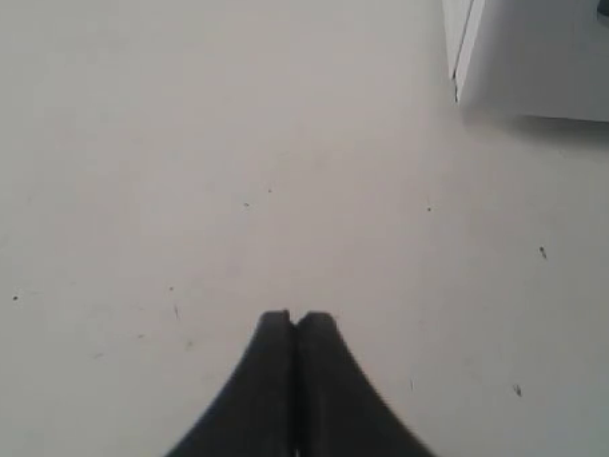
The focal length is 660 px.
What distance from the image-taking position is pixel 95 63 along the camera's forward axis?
0.414 meters

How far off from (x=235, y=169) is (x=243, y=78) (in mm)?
84

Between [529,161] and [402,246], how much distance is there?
99mm

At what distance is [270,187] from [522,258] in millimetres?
126

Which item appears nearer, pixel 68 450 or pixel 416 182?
pixel 68 450

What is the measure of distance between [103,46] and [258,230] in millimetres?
198

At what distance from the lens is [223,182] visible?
0.340 meters

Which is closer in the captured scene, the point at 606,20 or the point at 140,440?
the point at 140,440

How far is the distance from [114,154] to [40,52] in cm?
12.1

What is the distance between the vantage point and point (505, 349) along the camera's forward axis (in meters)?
0.276

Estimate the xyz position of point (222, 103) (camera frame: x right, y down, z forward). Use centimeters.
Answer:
(-4.9, -7.4, 38.6)

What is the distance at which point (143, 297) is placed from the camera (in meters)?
0.290

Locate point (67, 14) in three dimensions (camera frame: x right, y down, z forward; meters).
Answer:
(-0.168, -0.152, 0.456)

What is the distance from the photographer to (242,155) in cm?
35.4

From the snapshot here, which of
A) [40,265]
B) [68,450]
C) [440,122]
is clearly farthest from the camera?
[440,122]

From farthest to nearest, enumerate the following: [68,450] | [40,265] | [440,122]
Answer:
[440,122]
[40,265]
[68,450]

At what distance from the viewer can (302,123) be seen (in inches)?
14.67

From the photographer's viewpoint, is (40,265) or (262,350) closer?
(262,350)

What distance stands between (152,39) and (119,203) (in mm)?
156

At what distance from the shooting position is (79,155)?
0.354 meters

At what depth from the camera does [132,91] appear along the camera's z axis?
393 mm

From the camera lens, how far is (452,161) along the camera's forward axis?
0.354m

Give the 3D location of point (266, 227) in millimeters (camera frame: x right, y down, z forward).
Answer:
(-19, 0, 319)
